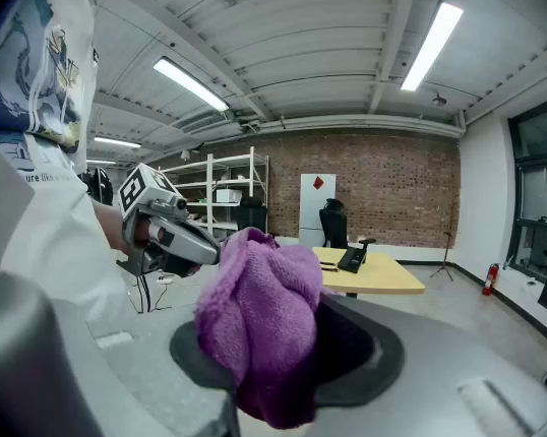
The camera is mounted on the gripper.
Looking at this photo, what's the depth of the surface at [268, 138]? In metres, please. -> 2.89 metres.
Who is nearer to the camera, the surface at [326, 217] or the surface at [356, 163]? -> The surface at [326, 217].
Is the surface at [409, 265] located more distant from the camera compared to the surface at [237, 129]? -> No.
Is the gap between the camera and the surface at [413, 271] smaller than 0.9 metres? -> No.
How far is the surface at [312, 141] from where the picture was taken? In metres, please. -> 2.59 metres.
